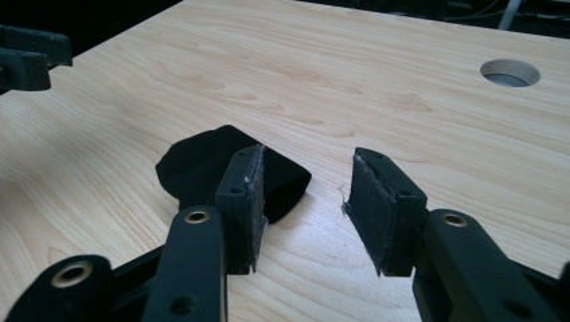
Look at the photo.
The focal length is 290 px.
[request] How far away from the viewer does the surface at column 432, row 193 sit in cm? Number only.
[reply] 20.8
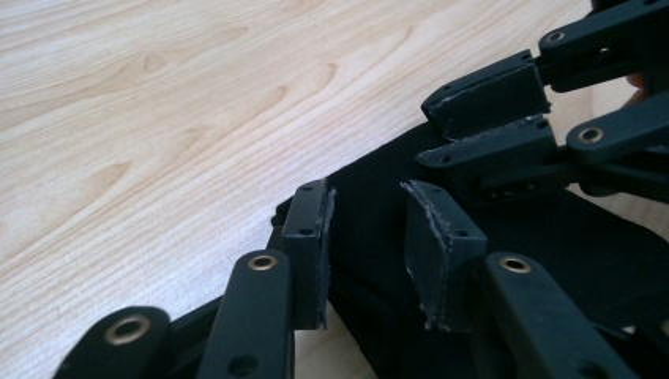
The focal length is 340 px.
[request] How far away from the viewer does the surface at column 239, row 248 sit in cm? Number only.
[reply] 13.1
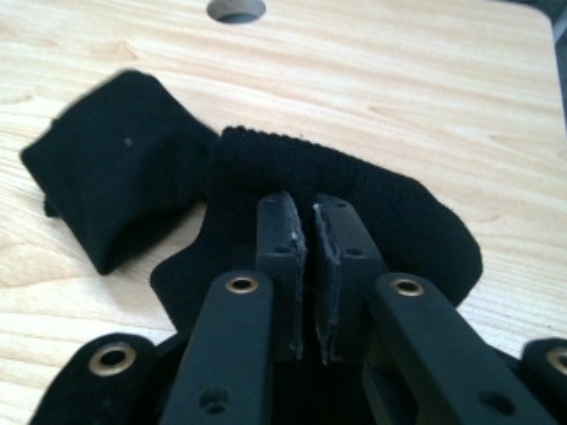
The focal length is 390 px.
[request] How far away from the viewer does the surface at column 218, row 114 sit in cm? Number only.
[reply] 24.5
